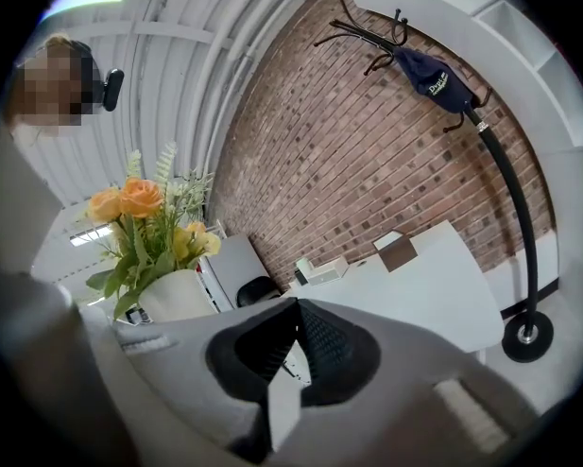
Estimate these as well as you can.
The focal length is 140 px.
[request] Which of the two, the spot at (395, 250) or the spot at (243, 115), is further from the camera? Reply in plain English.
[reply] The spot at (243, 115) is farther.
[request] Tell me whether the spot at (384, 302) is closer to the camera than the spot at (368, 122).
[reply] yes
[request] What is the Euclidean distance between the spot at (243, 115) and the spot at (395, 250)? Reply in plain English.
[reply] I'd say 69 inches.
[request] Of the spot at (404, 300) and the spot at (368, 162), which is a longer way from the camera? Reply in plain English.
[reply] The spot at (368, 162) is farther.
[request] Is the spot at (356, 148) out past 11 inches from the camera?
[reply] yes
